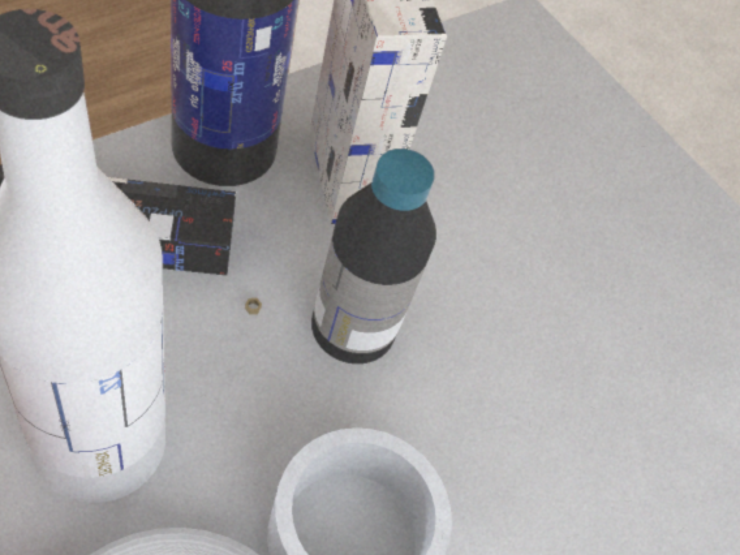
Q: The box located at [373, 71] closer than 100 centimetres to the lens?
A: yep
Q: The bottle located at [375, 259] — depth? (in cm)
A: 47.5
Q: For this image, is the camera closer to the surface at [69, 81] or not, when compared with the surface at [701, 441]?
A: yep
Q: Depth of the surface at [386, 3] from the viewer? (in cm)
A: 50.0
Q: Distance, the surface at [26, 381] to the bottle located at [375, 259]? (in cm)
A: 18.9
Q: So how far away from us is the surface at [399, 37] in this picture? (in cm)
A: 48.8
